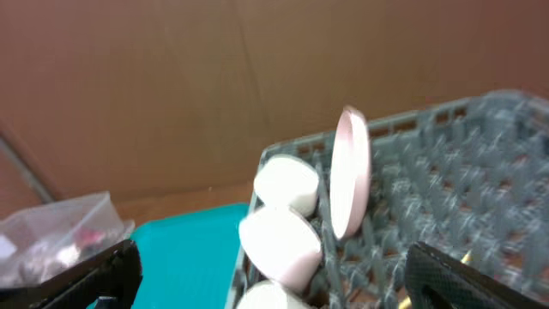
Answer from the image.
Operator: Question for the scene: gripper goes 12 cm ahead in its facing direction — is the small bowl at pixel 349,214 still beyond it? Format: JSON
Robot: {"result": true}
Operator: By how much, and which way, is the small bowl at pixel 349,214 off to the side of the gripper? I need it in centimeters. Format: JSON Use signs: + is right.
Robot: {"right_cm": 9.2}
